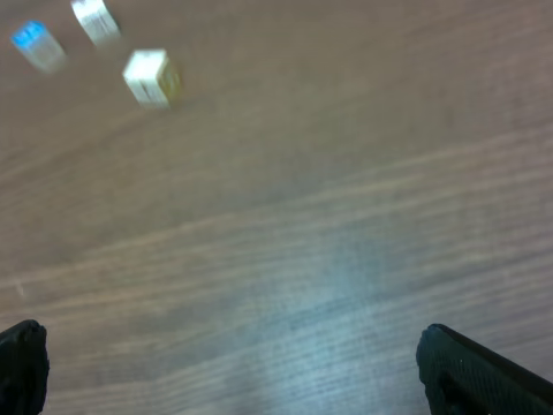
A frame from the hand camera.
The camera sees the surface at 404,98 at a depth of 26 centimetres.
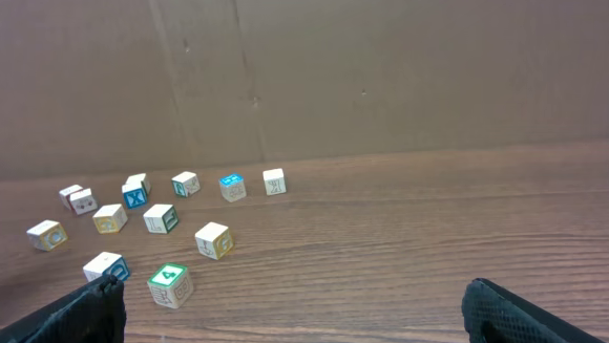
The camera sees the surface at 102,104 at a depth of 65 centimetres.
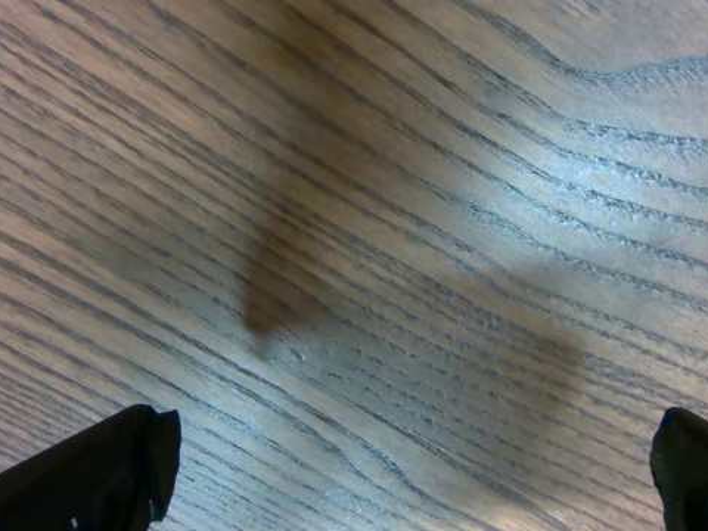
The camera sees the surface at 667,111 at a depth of 10 centimetres.
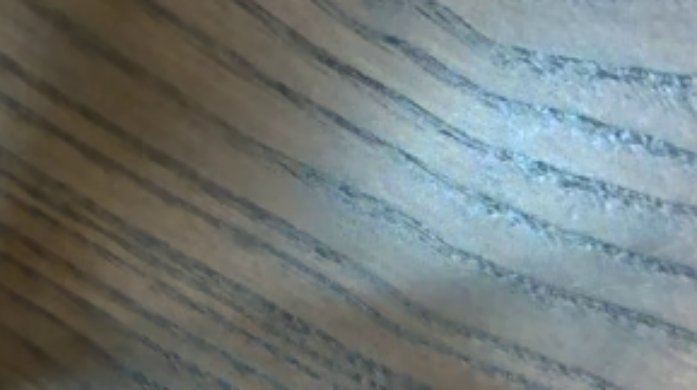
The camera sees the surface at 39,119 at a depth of 11 centimetres.
